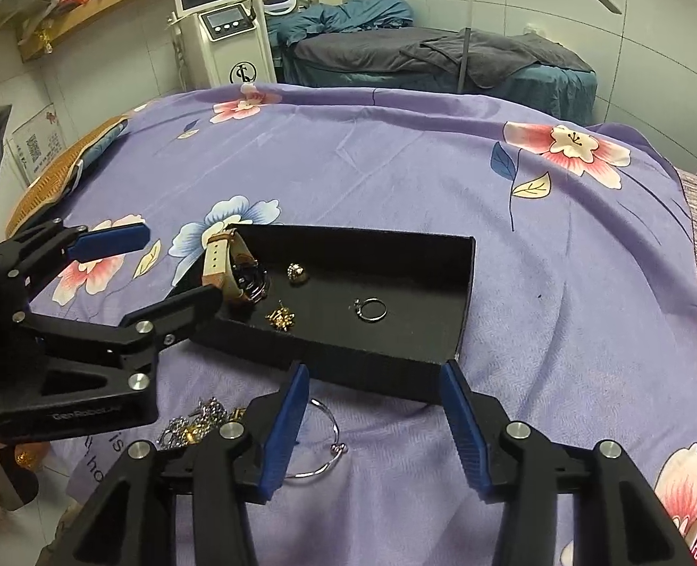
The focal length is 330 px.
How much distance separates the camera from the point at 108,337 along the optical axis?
96 mm

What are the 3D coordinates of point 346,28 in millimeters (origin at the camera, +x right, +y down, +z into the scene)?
(-40, -1391, 1397)

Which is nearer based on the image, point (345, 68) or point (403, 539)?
point (403, 539)

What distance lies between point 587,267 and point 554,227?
0.048 m

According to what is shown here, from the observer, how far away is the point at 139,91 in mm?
1357

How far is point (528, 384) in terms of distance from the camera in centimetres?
15.2

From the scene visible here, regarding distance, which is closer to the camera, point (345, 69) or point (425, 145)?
point (425, 145)

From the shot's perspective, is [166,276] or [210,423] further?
[166,276]

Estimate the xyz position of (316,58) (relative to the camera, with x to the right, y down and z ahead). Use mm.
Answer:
(-174, -1069, 1293)

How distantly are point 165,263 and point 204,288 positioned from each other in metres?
0.209

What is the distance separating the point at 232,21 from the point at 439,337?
1591 millimetres

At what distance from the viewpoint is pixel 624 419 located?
12.3cm

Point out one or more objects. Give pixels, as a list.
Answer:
- thin silver hoop (328, 449)

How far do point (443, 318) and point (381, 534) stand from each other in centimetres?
13.6

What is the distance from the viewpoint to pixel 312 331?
0.218 m

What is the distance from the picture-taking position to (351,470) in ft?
0.484

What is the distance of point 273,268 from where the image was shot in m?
0.269

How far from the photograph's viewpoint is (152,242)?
1.098 ft
